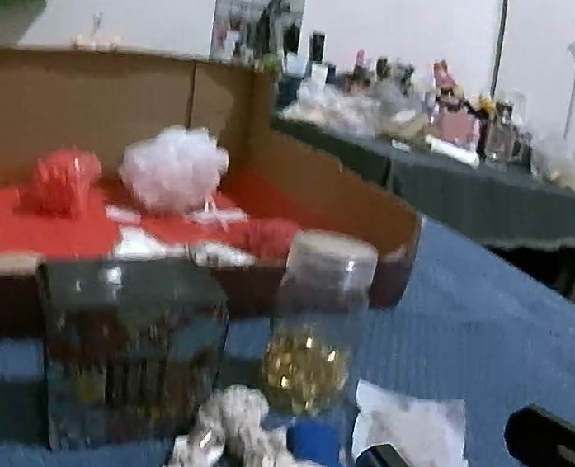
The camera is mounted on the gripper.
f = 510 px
The white pouf at pixel column 173, row 179 lies at roughly 0.422 m from the camera.
The spot at pixel column 291, row 183 appears at a camera distance of 0.476 m.
The distance of the white pouf at pixel column 173, row 179 from the spot at pixel column 291, row 183 is about 0.113 m.
